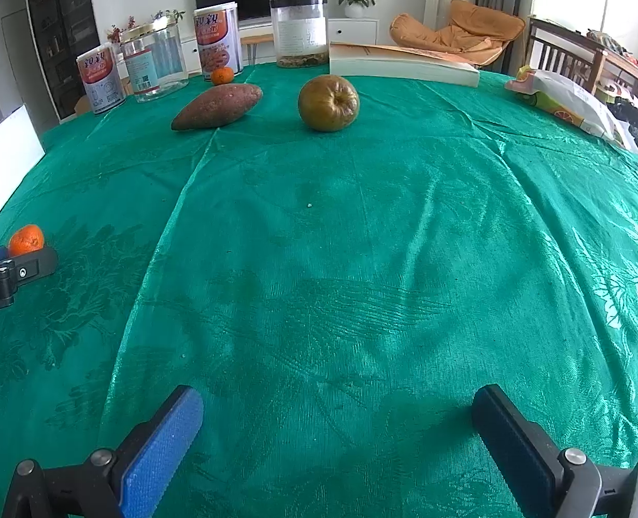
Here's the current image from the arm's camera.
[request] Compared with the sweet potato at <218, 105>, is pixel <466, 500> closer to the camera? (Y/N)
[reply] Y
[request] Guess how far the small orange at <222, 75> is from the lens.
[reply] 36.8 centimeters
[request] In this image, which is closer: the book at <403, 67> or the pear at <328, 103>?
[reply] The pear
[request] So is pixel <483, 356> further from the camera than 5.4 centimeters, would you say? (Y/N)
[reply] Y
